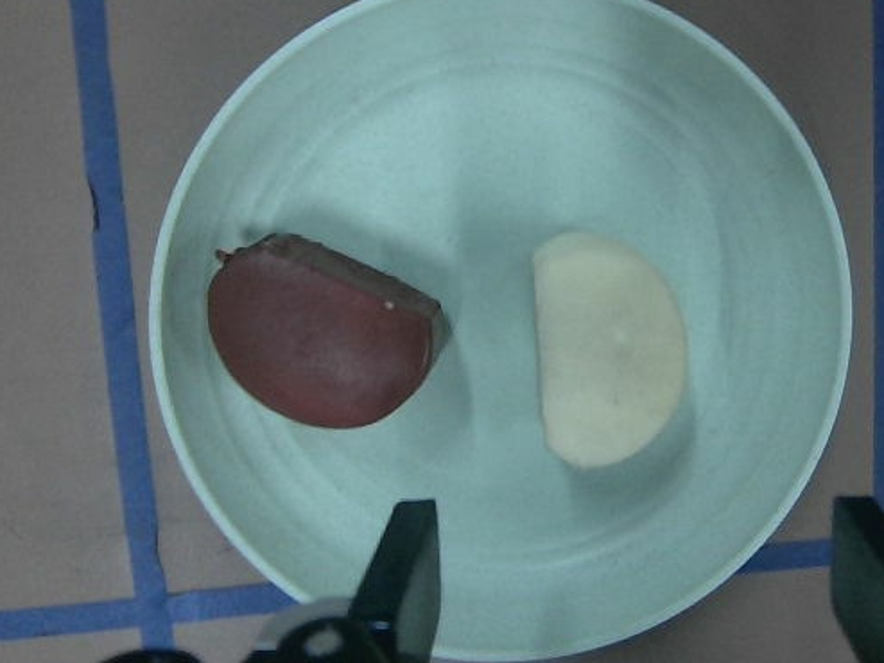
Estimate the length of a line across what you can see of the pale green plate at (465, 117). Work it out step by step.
True size: about 19.7 cm
Edges: (180, 181), (825, 442)
Size in the image = sqrt((825 - 180)^2 + (442 - 181)^2) = 696 px
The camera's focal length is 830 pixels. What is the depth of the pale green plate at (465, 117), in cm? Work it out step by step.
Distance = focal length * true size / size in the image = 830 * 19.7 / 696 = 23.5 cm
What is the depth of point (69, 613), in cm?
26.1
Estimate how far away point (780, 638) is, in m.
0.282
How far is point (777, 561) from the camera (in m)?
0.279
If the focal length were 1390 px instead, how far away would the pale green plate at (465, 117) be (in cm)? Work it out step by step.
Distance = focal length * true size / size in the image = 1390 * 19.7 / 696 = 39.3 cm
